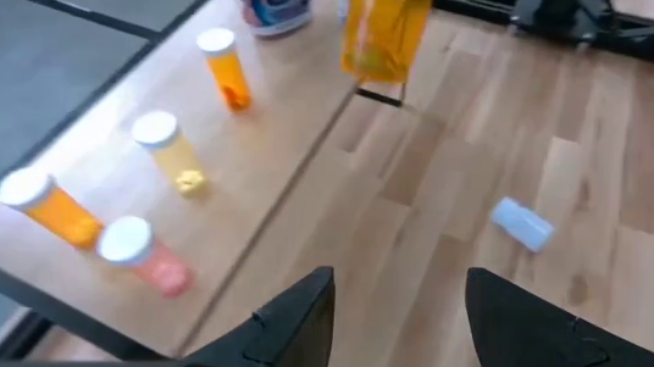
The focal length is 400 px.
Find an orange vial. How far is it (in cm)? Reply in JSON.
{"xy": [32, 194], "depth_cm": 22.1}
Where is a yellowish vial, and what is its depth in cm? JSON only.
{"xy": [156, 133], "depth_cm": 24.1}
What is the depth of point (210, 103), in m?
0.329
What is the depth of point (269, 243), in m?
0.434
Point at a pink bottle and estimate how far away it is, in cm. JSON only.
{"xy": [129, 246], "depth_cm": 20.1}
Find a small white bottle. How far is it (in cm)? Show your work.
Position in the image: (525, 226)
Edge pixels: (497, 205), (545, 241)
Span in pixels = sqrt((545 - 497)^2 + (241 - 205)^2) = 60 px
Physical span ≈ 6.1 cm
Distance from the camera = focal length * physical span / span in pixels = 400 * 6.1 / 60 = 40.7 cm
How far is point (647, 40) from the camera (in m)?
0.559
